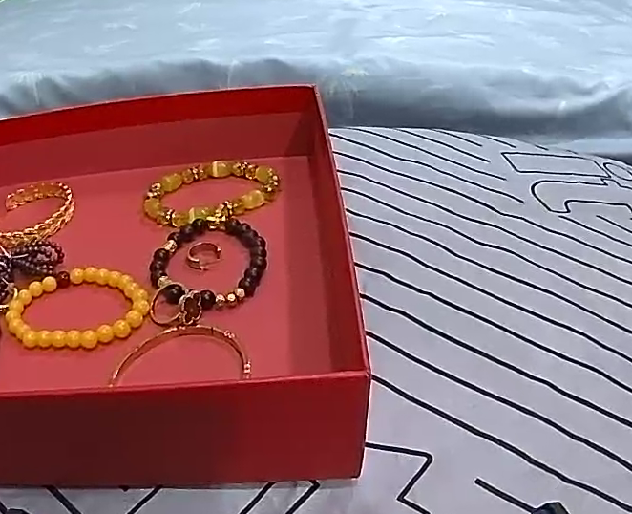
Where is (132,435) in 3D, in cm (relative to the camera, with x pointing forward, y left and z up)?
(16.2, 5.4, -5.1)

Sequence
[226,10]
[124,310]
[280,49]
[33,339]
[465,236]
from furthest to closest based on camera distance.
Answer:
[226,10] → [280,49] → [465,236] → [124,310] → [33,339]

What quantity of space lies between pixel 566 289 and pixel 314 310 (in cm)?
12.2

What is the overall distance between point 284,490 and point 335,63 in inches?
13.83

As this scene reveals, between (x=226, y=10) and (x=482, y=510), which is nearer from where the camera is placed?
(x=482, y=510)

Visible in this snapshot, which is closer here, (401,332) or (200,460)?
(200,460)

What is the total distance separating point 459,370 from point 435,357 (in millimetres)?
11

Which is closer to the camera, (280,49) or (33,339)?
(33,339)

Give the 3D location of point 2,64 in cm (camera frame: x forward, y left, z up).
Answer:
(49.6, 29.6, 19.8)

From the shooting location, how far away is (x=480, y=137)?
405mm

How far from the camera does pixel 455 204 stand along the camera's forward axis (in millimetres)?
329

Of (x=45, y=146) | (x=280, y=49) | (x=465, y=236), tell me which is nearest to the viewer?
(x=465, y=236)

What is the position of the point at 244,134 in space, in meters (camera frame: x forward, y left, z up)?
(0.361, 0.043, 0.077)

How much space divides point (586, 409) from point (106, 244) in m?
0.244

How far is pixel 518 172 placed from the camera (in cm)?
36.4

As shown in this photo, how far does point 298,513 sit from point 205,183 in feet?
0.721

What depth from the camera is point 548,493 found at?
0.582 feet

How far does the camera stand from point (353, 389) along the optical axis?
0.509 feet

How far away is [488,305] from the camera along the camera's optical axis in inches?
10.10

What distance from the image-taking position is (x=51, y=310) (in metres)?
0.258

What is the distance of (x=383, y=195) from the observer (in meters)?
0.336

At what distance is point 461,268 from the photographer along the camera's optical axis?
0.279m

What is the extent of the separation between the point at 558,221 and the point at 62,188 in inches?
11.54
